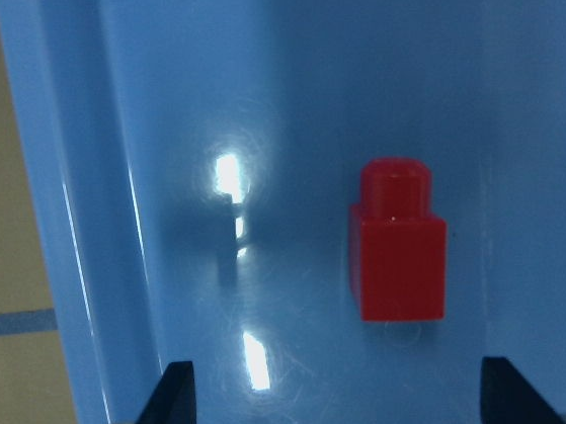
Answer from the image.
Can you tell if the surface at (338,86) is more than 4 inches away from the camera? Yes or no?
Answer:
yes
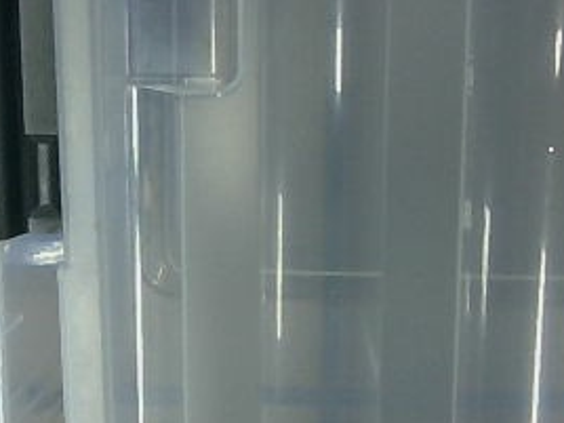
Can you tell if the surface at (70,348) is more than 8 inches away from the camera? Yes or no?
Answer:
yes
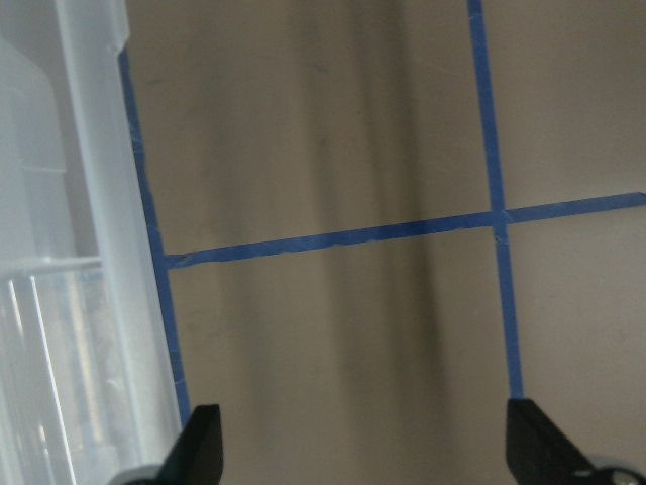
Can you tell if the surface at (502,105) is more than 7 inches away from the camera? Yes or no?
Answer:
yes
